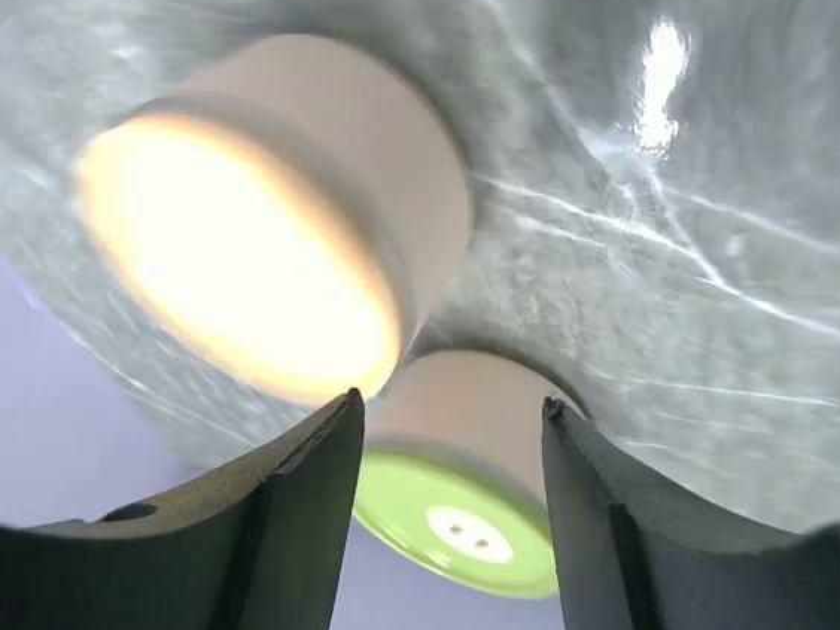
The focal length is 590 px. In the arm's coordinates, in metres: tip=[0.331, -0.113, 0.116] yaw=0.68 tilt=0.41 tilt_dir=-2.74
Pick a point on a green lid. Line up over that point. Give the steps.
Green lid: at (435, 511)
Spot straight below the gripper: (564, 219)
Offset right in the image ~ -0.028 m
Offset up in the image ~ -0.127 m
Image right, in the arm's axes = (cos(yaw), sin(yaw)) = (cos(0.68), sin(0.68)) = (0.778, 0.629)
Image up, in the arm's axes = (-sin(yaw), cos(yaw)) = (-0.629, 0.778)
Move = offset right * image right + offset up * image up = -0.028 * (0.778, 0.629) + (-0.127) * (-0.629, 0.778) = (0.058, -0.116) m
Target = tip + move = (0.331, -0.113) + (0.058, -0.116) = (0.389, -0.229) m
Length of the move = sqrt(0.058**2 + (-0.116)**2) = 0.130 m
Lined up already (within 0.02 m)? 0.130 >= 0.02, so no
